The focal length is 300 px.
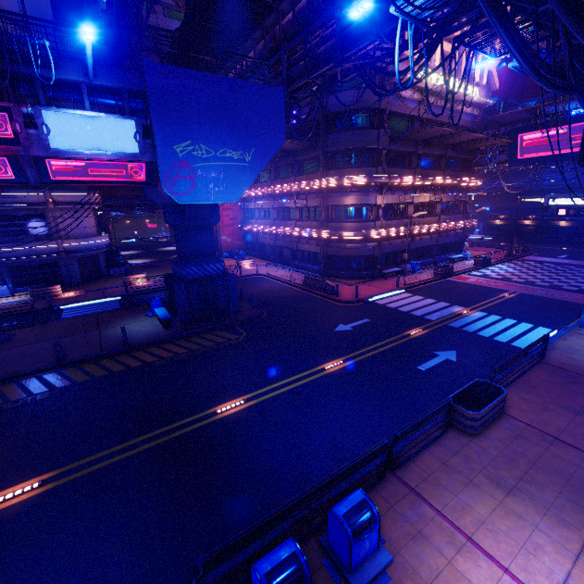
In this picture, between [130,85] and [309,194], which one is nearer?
[130,85]

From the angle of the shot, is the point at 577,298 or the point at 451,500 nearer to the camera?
the point at 451,500

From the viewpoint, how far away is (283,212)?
35.9 m

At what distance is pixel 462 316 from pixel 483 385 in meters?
9.91

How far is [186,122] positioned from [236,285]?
32.3ft

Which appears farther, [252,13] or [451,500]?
[252,13]

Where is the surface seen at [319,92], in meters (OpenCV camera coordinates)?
(1.73, -12.45, 18.45)

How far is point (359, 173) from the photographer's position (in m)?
26.1

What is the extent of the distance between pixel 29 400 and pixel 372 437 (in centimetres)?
1359

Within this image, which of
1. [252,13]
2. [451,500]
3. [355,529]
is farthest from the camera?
[252,13]

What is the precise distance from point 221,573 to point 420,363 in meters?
11.1

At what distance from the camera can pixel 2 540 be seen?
6893 mm

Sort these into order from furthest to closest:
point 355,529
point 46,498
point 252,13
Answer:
1. point 252,13
2. point 46,498
3. point 355,529

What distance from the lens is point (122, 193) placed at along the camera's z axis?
37742 mm

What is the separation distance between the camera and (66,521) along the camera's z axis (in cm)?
727

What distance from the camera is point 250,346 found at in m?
16.1

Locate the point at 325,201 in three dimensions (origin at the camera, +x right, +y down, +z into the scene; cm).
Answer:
(318, -864, 2821)

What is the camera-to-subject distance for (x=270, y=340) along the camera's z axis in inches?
661

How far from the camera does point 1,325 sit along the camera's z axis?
20624 millimetres

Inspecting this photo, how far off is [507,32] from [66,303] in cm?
3017

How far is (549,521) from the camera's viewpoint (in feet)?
21.9

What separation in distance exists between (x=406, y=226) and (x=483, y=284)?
8.70 m

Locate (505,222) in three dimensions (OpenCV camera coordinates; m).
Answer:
(41.26, -13.40, 57.11)
